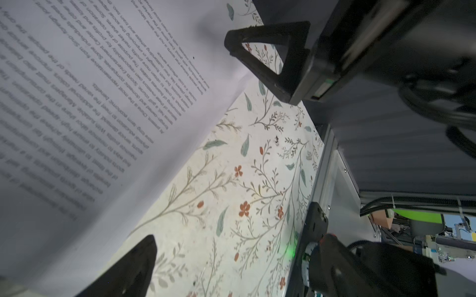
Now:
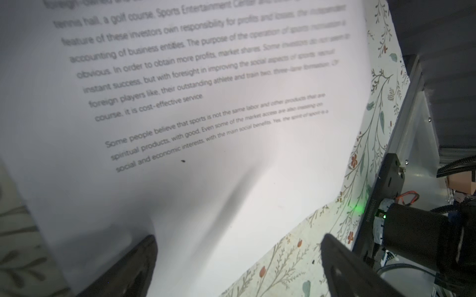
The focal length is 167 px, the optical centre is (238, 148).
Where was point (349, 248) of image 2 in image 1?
[283, 294]
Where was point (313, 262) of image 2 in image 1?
out of view
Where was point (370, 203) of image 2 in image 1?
[299, 247]
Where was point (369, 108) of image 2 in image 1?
[290, 168]
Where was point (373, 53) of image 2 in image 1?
[290, 128]
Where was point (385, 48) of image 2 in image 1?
[300, 123]
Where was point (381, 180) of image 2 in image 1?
[307, 226]
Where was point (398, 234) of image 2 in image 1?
[318, 274]
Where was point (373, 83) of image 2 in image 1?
[292, 149]
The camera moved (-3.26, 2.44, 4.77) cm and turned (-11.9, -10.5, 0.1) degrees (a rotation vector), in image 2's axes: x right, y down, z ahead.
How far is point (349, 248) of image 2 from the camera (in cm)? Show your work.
In image 1: (283, 294)
Lens distortion: small, but non-square pixels can throw off triangulation
Depth by eye ≈ 21.7 cm
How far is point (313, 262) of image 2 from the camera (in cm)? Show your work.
In image 1: out of view, so can't triangulate
Depth by eye ≈ 17.7 cm
